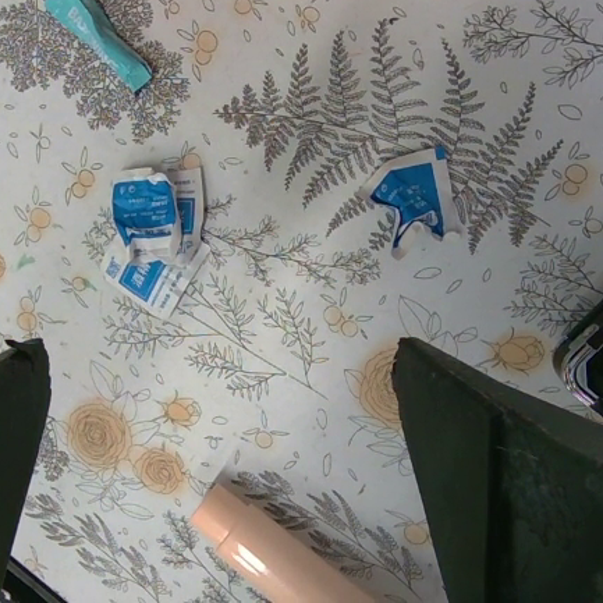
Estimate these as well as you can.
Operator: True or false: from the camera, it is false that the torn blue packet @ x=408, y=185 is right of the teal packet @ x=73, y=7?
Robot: False
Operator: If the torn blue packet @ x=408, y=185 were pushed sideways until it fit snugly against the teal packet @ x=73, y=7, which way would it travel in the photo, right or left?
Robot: Left
